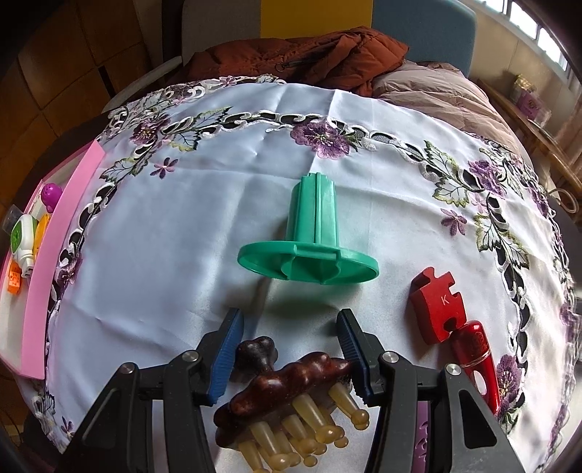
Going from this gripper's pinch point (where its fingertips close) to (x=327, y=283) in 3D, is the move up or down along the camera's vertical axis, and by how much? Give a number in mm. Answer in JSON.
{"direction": "up", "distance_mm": 19}

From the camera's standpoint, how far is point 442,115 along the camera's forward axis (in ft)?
0.888

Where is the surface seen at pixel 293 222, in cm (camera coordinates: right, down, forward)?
(0.2, -1.7, 11.9)

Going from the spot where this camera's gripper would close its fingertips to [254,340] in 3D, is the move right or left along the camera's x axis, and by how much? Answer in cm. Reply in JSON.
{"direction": "left", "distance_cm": 1.9}

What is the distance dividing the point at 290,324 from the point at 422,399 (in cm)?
8.0

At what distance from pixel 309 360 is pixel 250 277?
0.213 feet

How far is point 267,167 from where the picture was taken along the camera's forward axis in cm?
17.2

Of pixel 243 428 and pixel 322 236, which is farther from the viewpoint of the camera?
pixel 322 236

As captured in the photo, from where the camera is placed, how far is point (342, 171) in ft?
0.560

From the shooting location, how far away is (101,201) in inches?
6.79

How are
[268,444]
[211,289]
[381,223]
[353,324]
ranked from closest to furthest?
[268,444]
[353,324]
[211,289]
[381,223]

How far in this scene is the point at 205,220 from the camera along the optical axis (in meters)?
0.150

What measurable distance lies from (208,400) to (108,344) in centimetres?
10.8

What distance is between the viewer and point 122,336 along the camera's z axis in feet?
0.362

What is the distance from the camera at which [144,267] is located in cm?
13.4

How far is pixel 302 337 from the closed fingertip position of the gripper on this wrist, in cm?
1.7

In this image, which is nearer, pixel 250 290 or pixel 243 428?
pixel 243 428

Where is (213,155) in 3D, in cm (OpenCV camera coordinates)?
(-6.9, -9.0, 18.0)

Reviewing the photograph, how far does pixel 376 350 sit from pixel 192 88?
394mm

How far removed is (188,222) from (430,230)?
181 millimetres

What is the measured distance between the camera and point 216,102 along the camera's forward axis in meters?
0.231

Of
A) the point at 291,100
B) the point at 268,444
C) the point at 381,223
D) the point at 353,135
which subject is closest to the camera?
the point at 268,444

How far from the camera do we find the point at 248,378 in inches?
4.21

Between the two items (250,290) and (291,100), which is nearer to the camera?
(250,290)

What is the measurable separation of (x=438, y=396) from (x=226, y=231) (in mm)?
151

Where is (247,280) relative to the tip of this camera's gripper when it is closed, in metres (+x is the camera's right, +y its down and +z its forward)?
(-0.026, -0.021, 0.002)

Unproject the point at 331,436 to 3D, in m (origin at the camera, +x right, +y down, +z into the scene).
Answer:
(0.017, 0.072, 0.066)
